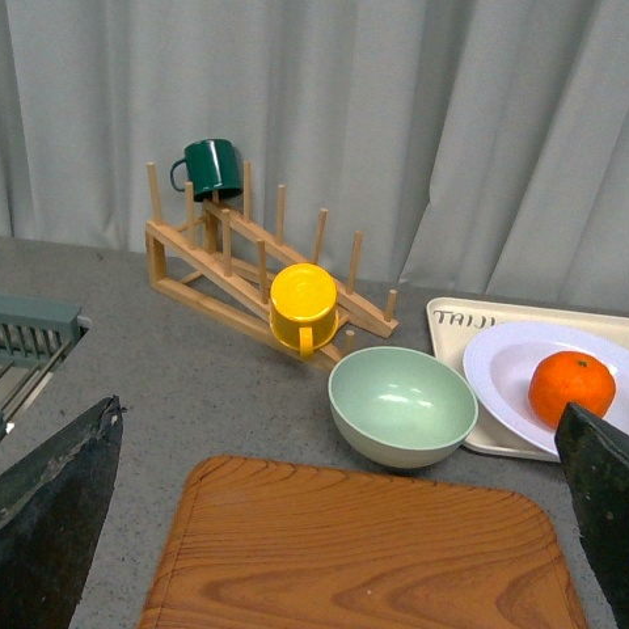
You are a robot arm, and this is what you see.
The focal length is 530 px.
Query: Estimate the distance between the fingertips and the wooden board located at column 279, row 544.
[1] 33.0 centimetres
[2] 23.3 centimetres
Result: [1] 33.0 centimetres
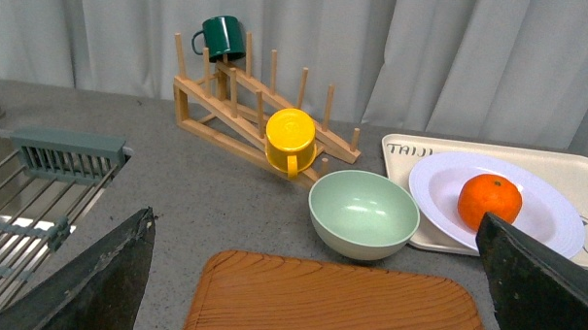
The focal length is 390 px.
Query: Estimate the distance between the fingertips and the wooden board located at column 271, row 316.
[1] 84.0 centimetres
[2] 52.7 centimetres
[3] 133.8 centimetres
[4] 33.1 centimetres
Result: [4] 33.1 centimetres
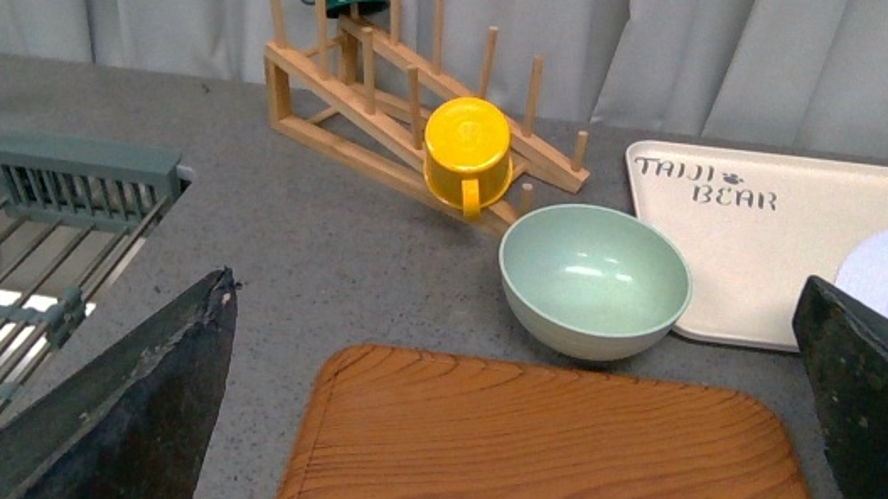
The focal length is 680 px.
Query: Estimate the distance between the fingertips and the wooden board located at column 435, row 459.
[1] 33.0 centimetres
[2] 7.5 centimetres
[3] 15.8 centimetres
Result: [1] 33.0 centimetres
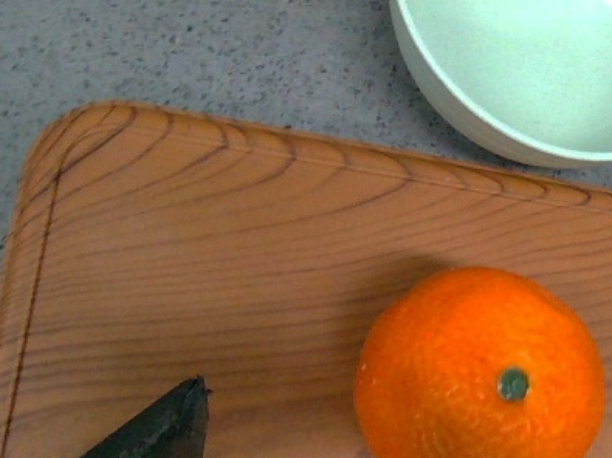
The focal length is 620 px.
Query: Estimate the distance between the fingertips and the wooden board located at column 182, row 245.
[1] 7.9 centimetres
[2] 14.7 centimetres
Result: [2] 14.7 centimetres
